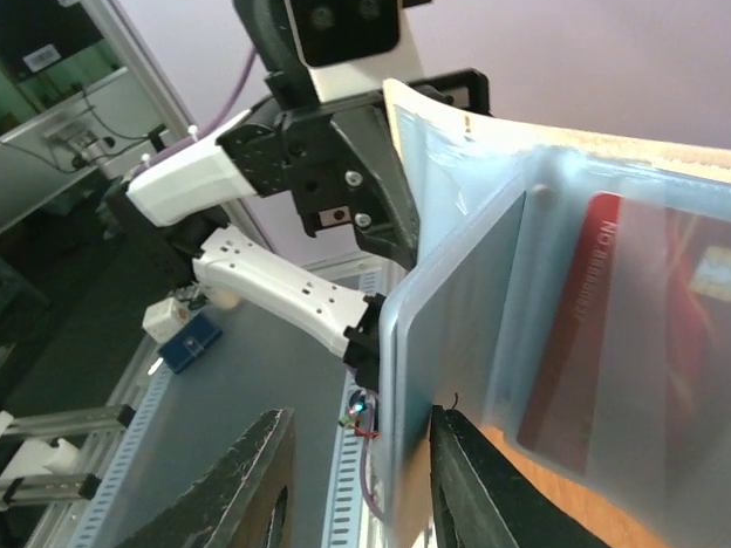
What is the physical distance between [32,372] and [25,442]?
2309 millimetres

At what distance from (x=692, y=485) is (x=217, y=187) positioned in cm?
36.3

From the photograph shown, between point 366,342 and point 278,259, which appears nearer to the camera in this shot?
point 366,342

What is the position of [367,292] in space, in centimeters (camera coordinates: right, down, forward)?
(0.3, 3.0, 75.8)

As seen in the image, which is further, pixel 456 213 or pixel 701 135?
pixel 701 135

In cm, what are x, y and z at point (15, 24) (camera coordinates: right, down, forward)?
(-48.6, -34.7, 62.4)

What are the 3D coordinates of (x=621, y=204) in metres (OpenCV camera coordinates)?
(0.049, -0.013, 0.089)

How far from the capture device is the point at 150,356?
84.6 cm

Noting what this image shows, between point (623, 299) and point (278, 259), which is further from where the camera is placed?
point (278, 259)

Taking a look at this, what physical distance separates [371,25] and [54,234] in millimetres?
4757

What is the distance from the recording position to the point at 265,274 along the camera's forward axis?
49.8 cm

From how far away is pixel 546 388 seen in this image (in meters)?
0.12

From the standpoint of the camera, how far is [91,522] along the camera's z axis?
2.027ft

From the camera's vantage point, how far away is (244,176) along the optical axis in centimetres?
34.7

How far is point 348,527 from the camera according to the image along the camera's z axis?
19.24 inches

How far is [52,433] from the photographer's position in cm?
77.5

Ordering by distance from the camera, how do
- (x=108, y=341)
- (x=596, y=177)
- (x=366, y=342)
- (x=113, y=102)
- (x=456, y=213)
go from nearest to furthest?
(x=596, y=177) < (x=456, y=213) < (x=366, y=342) < (x=113, y=102) < (x=108, y=341)

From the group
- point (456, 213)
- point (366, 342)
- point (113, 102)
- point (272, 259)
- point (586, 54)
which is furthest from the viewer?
point (113, 102)

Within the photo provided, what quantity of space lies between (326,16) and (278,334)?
25.00 inches

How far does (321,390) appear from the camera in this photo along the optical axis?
0.64 m

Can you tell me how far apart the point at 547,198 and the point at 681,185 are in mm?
24

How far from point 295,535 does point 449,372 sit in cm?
49.4

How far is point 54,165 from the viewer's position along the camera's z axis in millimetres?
757
